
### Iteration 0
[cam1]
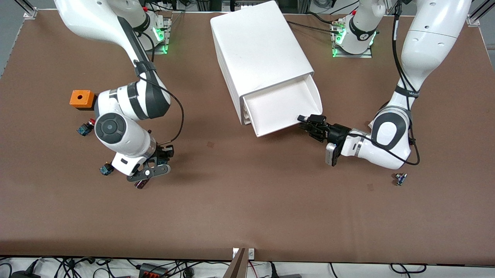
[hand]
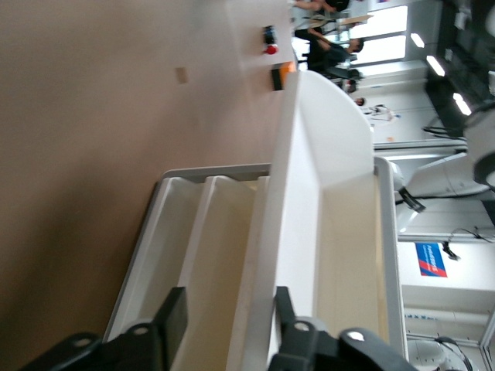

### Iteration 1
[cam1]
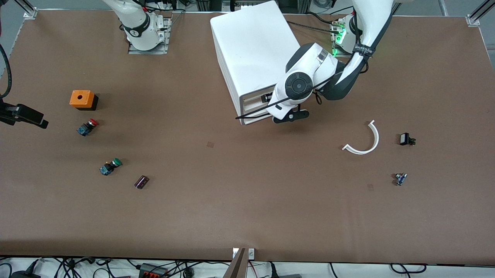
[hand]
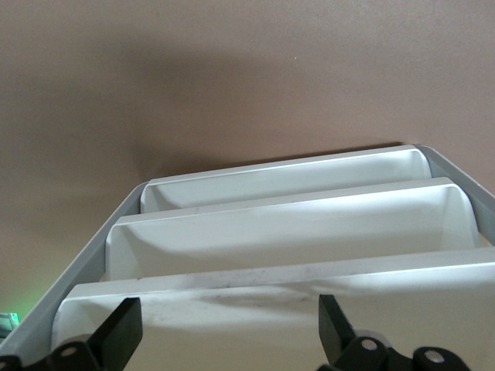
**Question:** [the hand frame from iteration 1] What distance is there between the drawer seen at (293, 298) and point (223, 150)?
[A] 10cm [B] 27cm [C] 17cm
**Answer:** C

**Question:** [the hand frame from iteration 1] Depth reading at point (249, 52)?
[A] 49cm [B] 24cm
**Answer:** B

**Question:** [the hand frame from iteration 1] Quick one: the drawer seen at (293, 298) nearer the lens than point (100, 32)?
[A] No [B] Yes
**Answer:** B

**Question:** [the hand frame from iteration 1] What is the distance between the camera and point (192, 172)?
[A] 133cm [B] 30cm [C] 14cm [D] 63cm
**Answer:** B

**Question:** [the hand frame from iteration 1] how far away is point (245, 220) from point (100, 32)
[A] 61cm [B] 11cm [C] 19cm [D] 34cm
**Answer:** C

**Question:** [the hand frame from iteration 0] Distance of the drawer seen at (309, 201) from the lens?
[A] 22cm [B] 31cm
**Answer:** B

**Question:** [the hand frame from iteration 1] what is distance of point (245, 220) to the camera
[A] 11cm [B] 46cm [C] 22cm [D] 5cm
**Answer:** C

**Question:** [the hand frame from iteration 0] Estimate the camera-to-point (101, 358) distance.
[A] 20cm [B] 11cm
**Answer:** B

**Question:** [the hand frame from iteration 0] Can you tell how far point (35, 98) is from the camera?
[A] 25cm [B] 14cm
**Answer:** A

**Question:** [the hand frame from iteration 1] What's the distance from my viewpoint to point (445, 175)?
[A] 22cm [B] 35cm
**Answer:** A

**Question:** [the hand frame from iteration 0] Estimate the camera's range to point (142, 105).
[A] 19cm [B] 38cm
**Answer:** B

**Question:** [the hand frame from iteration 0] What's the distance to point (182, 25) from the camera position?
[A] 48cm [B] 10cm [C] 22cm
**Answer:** A

